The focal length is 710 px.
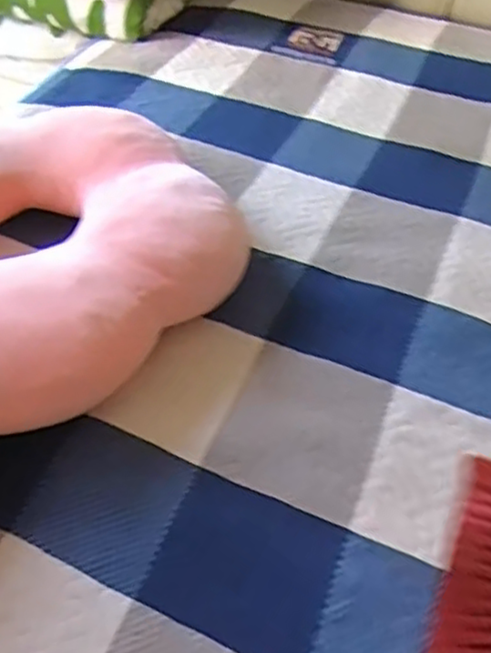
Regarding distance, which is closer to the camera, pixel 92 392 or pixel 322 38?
pixel 92 392

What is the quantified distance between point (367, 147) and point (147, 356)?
0.580 m

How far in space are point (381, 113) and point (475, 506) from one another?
2.402 ft

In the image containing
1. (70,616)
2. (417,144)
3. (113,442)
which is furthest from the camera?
(417,144)

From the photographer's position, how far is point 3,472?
0.666 meters

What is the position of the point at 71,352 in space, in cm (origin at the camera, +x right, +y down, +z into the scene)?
(-17.6, 2.6, 71.0)

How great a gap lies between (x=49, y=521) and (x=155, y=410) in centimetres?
15.5

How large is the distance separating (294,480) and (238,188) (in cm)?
47.6

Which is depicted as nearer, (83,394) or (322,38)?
(83,394)

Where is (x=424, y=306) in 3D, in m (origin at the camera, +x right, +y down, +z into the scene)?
(0.219, -0.025, 0.892)

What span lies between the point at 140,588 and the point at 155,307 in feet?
0.942

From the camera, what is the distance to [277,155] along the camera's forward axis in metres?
1.115

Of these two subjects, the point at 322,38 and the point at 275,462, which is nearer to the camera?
the point at 275,462

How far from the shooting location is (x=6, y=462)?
26.44 inches

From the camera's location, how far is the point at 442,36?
1429 mm

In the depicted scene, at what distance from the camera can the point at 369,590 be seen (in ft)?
2.094

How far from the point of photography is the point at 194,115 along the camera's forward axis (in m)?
1.165

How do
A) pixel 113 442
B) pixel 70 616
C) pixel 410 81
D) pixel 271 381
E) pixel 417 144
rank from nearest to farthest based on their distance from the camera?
pixel 70 616 < pixel 113 442 < pixel 271 381 < pixel 417 144 < pixel 410 81

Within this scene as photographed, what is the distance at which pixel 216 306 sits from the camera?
2.788 ft

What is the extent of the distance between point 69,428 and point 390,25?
1138 millimetres

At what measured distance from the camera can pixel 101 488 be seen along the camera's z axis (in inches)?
26.91

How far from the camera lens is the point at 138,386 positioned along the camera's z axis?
755 millimetres

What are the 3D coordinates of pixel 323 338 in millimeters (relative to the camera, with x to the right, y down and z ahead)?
(91, 14, 847)
